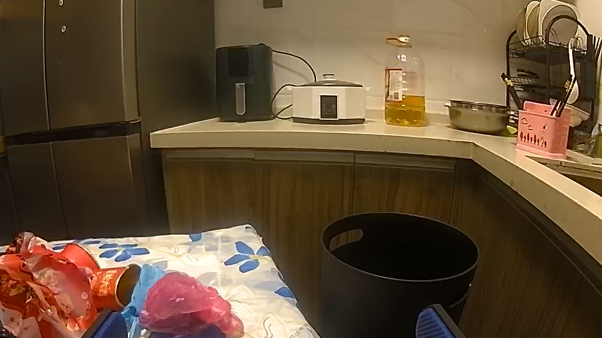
Input: The pink bag — real length? Reply in plain English.
Output: The estimated length of the pink bag is 3.7 in.
Input: please estimate depth for the black bin
Reply in plain English.
Output: The black bin sits 14.5 in from the camera.
Input: Please tell me the depth of the pink bag as seen from the camera. Reply in plain English.
Output: Relative to the camera, the pink bag sits at a depth of 13.9 in.
